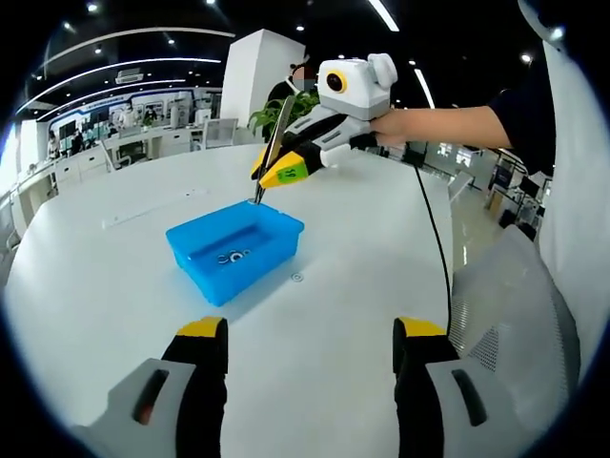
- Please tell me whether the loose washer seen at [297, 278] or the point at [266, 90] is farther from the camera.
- the point at [266, 90]
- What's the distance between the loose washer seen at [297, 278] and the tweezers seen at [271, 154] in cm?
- 16.3 cm
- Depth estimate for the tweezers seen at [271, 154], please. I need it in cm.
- 18.9 cm
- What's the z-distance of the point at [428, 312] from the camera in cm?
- 23.3 cm
